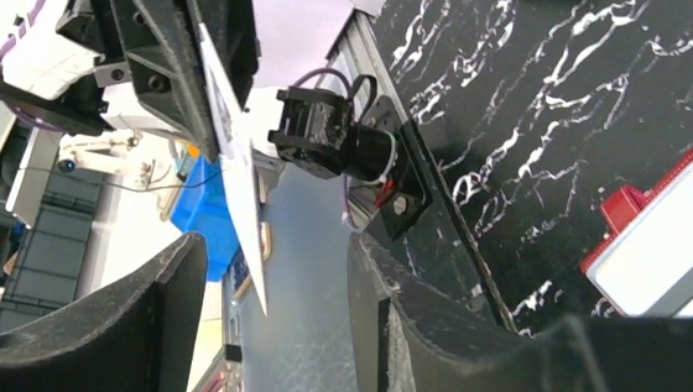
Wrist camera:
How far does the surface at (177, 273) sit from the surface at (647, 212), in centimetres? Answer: ~31.4 centimetres
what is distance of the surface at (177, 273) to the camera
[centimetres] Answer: ~11.2 centimetres
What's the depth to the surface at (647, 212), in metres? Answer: ~0.339 metres
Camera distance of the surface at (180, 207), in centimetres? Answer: ~106.6 centimetres
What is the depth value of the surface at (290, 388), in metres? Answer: ~0.712 metres
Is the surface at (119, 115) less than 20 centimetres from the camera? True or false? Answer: false
